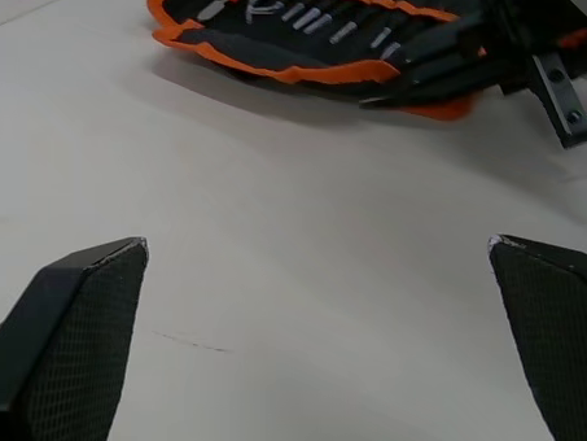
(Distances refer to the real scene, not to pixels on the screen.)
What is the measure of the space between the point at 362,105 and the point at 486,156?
0.217 feet

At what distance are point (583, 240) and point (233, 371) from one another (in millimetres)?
141

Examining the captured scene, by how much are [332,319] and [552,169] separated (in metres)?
0.124

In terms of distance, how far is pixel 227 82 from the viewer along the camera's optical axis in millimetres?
274

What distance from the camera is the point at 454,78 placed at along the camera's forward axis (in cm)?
24.6

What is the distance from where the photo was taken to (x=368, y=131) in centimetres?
24.3

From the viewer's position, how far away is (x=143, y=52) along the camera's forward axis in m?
0.294

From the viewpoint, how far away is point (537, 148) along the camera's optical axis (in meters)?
0.234

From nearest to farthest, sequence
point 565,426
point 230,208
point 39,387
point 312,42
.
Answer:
point 39,387, point 565,426, point 230,208, point 312,42

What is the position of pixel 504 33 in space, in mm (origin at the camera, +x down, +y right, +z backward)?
(-83, 93, -225)

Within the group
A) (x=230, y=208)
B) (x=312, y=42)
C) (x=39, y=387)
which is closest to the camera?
(x=39, y=387)

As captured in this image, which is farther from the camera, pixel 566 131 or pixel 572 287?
pixel 566 131

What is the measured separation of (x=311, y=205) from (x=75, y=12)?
23.8cm

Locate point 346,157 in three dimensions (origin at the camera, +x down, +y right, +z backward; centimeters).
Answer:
(-2.8, 2.4, -23.1)

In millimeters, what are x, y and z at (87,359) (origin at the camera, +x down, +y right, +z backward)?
(19, -29, -71)

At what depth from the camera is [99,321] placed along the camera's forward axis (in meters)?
0.076

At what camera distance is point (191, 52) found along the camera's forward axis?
29.5 cm

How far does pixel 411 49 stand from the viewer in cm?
25.3

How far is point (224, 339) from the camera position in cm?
17.0

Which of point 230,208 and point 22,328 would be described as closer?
point 22,328

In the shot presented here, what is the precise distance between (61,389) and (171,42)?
0.250 meters

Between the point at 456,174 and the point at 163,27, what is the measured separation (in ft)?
0.637

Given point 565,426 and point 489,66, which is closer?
point 565,426
